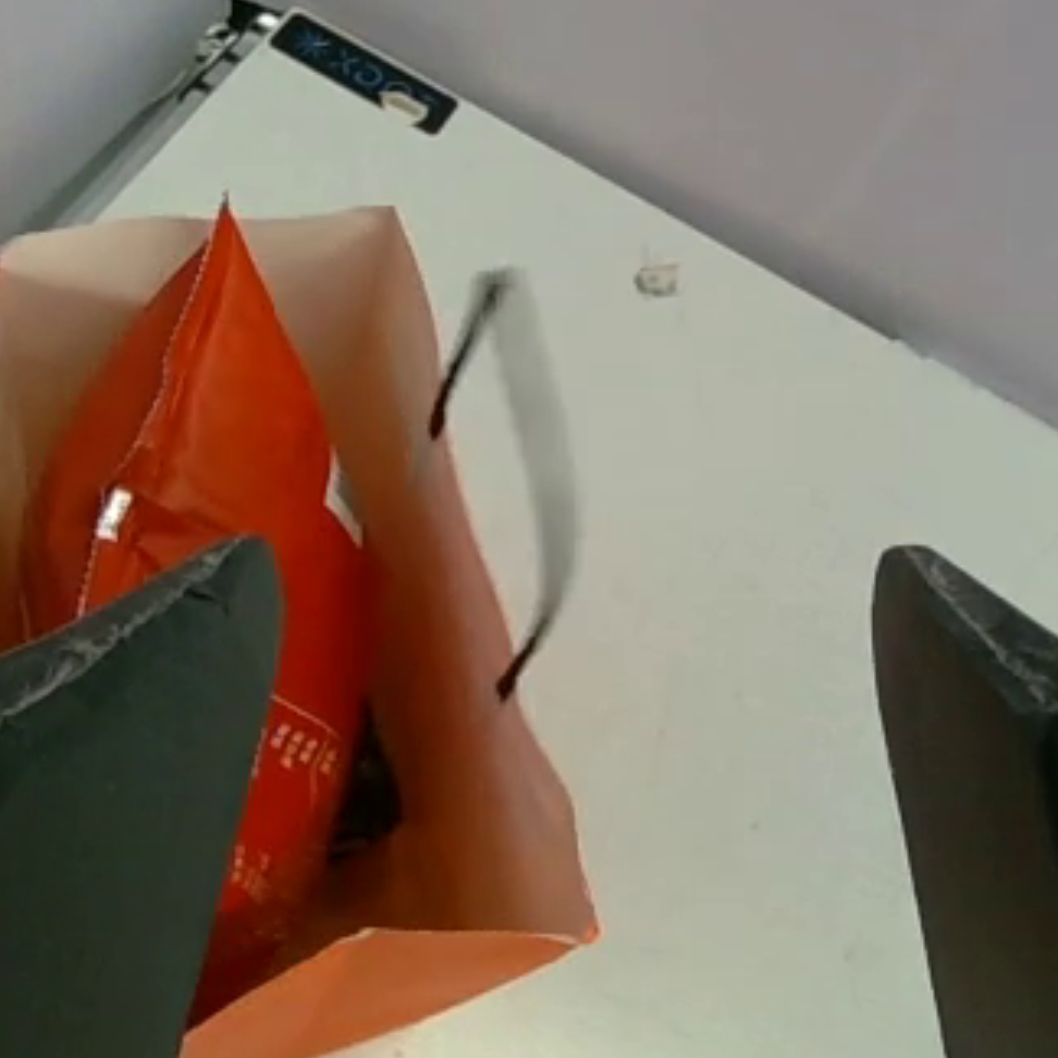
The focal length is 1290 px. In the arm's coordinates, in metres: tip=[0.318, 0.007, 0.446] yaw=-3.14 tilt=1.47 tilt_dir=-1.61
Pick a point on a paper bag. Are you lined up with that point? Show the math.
Paper bag: at (435, 628)
Where the gripper would land, going straight down: (218, 1040)
Error right in the image ≈ 0.028 m
Error up in the image ≈ 0.088 m
Image right, in the arm's axes = (cos(yaw), sin(yaw)) = (cos(-3.14), sin(-3.14)) = (-1.000, -0.002)
Image up, in the arm's axes = (-sin(yaw), cos(yaw)) = (0.002, -1.000)
Move = error right × image right + error up × image up = 0.028 × (-1.000, -0.002) + 0.088 × (0.002, -1.000) = (-0.028, -0.088) m
Target = tip + move = (0.318, 0.007) + (-0.028, -0.088) = (0.290, -0.081) m
Distance to move = √((-0.028)² + (-0.088)²) = 0.092 m
Lined up (within 0.02 m)? 0.092 ≥ 0.02, so no
